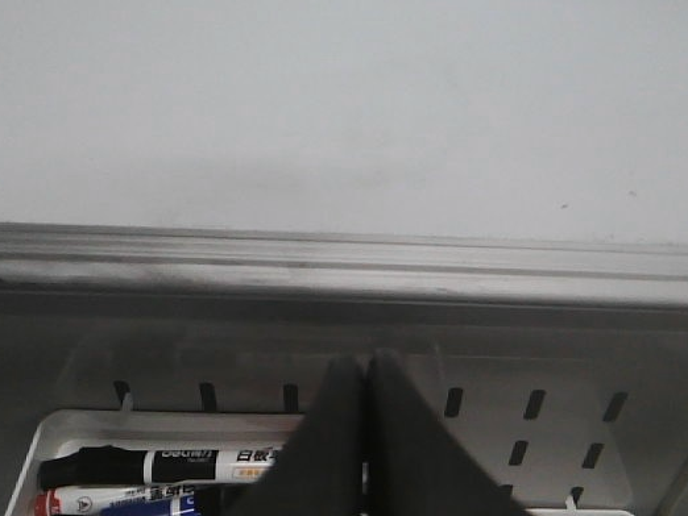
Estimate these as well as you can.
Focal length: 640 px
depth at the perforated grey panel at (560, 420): 32.4 cm
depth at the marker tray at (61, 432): 32.7 cm
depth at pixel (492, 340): 24.5 cm
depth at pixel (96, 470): 31.2 cm
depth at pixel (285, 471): 7.8 cm
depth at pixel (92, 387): 32.0 cm
